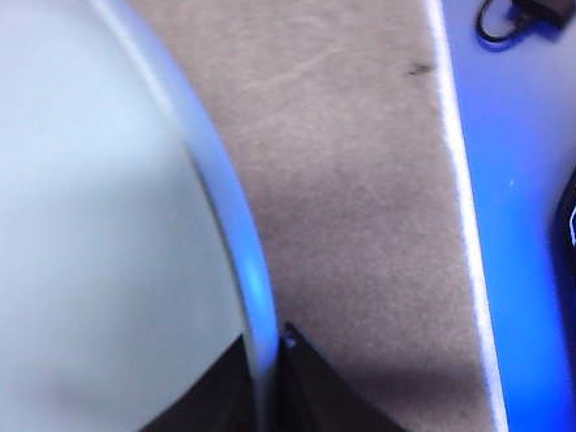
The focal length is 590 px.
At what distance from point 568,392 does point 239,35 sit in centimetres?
80.8

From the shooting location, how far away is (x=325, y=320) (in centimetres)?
23.5

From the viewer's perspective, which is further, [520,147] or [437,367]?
[520,147]

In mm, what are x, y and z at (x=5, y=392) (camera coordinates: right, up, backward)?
(-96, -60, -198)

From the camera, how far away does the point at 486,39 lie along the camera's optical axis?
0.96m

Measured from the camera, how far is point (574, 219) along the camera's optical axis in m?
0.88

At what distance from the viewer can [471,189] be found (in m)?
0.22

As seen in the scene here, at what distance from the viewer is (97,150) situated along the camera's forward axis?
0.15m

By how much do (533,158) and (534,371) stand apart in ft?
1.05

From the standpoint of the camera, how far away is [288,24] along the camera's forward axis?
0.842 ft

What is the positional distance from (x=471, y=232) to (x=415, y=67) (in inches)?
2.67

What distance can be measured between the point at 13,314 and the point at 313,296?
111mm

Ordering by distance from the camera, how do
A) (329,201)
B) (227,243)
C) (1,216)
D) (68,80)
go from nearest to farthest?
(227,243) → (68,80) → (1,216) → (329,201)

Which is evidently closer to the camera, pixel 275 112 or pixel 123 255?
pixel 123 255

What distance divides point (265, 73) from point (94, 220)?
0.12 meters

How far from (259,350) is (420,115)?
0.15 m

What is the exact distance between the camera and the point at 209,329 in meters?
0.14

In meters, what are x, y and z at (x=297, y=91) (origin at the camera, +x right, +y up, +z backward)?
(0.004, 0.053, -0.251)

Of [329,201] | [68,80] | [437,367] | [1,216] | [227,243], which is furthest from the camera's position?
[329,201]

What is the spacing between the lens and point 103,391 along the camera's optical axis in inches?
6.94

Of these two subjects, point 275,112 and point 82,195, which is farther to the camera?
point 275,112

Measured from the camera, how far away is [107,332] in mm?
171

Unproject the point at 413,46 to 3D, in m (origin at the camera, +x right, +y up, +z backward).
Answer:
(0.049, 0.067, -0.235)
